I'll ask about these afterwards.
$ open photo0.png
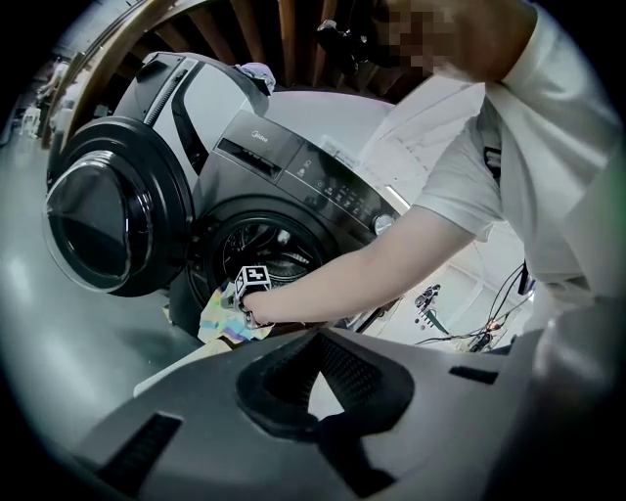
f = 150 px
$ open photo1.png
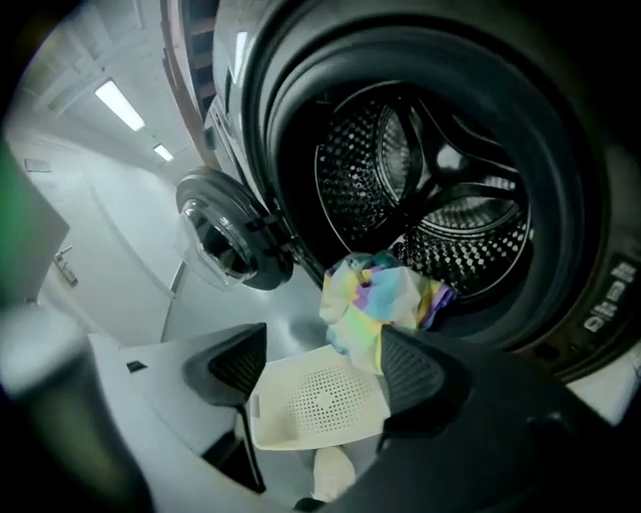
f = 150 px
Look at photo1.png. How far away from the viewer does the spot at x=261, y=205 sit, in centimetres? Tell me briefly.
Roughly 32.0 cm.

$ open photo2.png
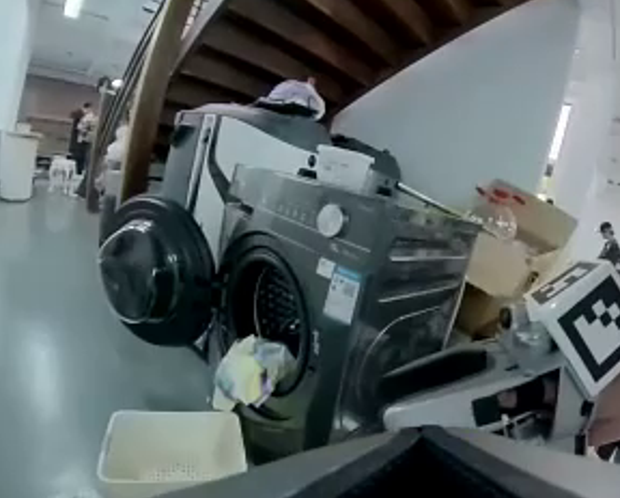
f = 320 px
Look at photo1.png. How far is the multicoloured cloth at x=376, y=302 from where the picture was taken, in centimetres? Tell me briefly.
20.7 cm, roughly.

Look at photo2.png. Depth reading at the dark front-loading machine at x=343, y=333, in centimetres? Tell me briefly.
I'd estimate 65.7 cm.

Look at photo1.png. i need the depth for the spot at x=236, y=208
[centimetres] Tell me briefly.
It's roughly 30.5 cm from the lens.

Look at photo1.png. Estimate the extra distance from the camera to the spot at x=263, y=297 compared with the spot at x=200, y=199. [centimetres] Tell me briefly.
58.0 cm, approximately.

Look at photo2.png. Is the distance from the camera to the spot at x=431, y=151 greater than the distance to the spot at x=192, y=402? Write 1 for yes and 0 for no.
1

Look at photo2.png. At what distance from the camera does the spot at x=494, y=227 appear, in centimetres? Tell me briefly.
Roughly 117.3 cm from the viewpoint.

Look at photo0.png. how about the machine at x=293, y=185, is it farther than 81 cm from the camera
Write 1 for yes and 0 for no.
0

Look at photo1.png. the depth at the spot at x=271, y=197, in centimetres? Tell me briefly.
I'd say 29.6 cm.

